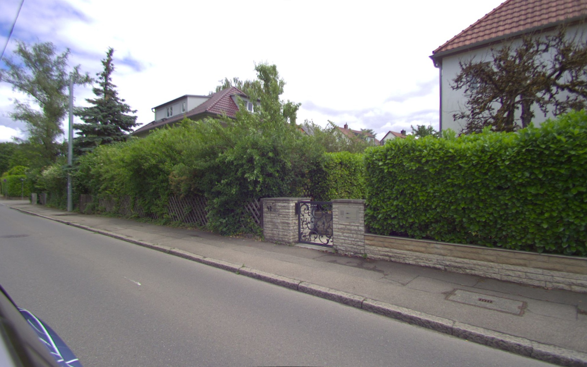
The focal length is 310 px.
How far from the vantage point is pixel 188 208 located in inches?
429

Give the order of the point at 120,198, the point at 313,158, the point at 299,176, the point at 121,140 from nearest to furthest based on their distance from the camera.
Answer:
1. the point at 313,158
2. the point at 299,176
3. the point at 120,198
4. the point at 121,140

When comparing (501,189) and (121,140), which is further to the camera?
(121,140)

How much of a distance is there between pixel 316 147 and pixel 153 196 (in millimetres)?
8027

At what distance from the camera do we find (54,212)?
21.3 meters

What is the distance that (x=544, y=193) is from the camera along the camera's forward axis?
13.5 feet

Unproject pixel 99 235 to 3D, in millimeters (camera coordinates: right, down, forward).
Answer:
(-6748, 1820, 10861)

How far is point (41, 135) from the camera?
96.2 feet

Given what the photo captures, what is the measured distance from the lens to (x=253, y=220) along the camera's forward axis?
859cm

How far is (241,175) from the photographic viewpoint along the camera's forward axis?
8.25 m

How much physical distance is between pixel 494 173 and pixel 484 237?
114 cm

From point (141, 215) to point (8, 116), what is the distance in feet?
94.7

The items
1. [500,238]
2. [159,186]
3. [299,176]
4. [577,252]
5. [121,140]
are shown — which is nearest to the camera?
[577,252]

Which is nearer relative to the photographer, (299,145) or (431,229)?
(431,229)

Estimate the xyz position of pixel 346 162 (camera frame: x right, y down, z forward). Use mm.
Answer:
(1885, -643, 9915)

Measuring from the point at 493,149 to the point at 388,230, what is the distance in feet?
7.25

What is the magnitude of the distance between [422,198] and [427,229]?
24.2 inches

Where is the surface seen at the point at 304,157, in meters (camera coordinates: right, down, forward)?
(0.47, -0.77, 9.54)

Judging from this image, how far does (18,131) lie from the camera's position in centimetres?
3309

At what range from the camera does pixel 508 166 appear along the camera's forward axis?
4.31m

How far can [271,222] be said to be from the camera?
7893mm

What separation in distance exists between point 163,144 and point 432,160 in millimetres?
10429

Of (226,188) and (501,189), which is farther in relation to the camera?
(226,188)
